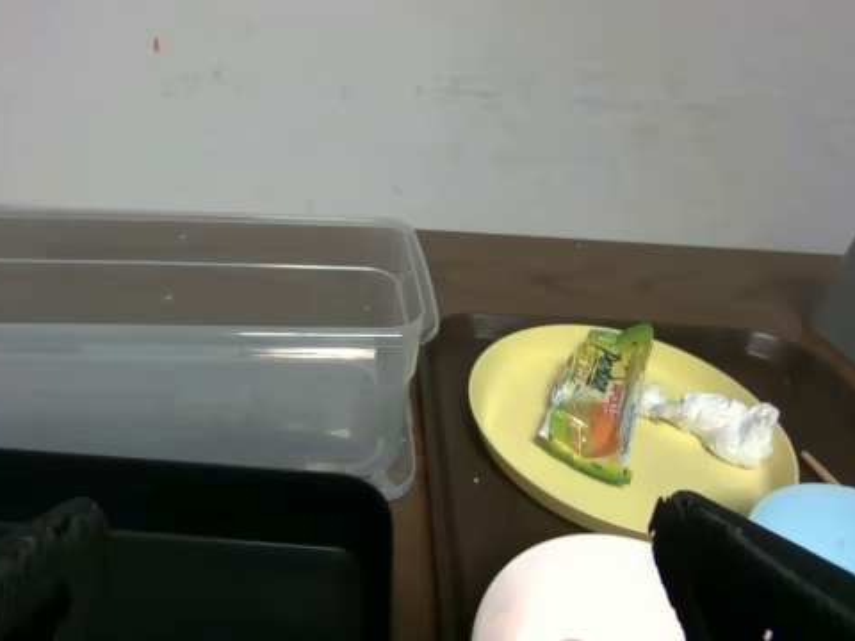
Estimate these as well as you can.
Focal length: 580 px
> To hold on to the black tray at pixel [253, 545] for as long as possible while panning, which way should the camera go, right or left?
left
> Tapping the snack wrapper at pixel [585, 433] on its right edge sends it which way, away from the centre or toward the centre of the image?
toward the centre
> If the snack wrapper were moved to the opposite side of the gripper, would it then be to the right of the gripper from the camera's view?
no
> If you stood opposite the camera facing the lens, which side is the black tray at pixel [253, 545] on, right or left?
right
